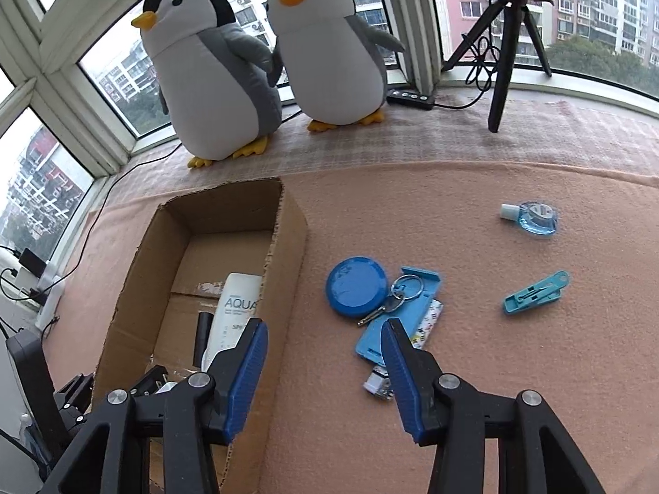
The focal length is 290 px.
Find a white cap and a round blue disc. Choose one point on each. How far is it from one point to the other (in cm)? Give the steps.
White cap: pixel (509, 212), depth ≈ 21.7 cm
Round blue disc: pixel (356, 287), depth ≈ 22.3 cm
Gap across the image ≈ 15.3 cm
Depth gap = 22.3 - 21.7 = 0.6 cm
Distance = sqrt(gap across the image^2 + depth gap^2) = sqrt(15.3^2 + 0.6^2) = 15.3 cm
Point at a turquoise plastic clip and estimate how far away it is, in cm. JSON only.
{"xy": [535, 293], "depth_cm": 16.9}
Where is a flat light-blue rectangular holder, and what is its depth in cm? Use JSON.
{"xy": [409, 315], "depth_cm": 19.8}
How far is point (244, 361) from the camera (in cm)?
8.7
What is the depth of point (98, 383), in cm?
19.3
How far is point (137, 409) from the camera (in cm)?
6.3
